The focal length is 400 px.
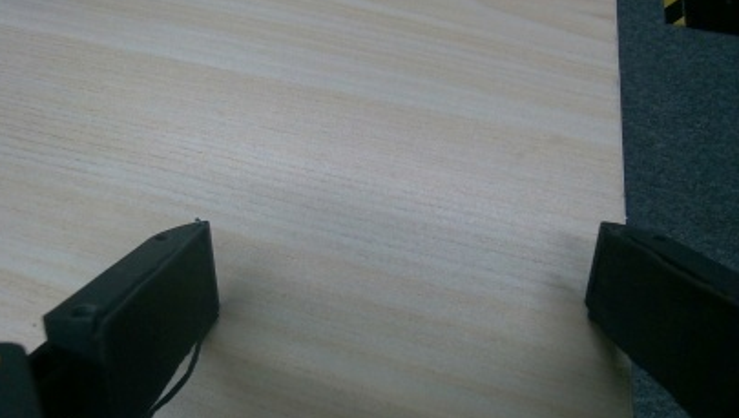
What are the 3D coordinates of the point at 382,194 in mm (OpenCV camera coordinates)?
(4, -4, 113)

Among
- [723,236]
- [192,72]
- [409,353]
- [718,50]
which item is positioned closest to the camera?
[409,353]

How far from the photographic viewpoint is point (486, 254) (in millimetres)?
105

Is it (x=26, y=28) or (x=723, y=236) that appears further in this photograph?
(x=723, y=236)

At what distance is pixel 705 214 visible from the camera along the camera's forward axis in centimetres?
80.5

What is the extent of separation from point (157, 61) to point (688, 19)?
1399 millimetres

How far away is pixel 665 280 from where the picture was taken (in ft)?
0.224

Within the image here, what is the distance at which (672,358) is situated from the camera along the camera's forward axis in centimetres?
6.8

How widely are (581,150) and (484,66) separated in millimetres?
43

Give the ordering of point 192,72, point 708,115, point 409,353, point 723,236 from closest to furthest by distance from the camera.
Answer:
point 409,353 < point 192,72 < point 723,236 < point 708,115

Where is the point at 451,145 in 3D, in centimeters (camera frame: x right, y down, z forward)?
(2.5, -1.9, 12.1)

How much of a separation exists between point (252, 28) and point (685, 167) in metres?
1.019

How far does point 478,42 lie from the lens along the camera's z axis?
0.141 metres

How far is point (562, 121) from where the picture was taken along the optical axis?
0.410 feet

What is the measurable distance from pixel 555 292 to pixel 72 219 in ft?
0.437

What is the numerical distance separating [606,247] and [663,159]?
39.01 inches

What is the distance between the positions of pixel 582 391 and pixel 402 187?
67 mm

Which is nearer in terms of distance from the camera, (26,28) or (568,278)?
(568,278)

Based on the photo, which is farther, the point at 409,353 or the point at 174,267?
the point at 409,353

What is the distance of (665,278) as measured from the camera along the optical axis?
0.224ft

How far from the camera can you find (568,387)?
91 millimetres

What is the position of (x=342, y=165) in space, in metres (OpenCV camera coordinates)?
(-0.008, -0.013, 0.118)

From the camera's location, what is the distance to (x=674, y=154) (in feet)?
2.865
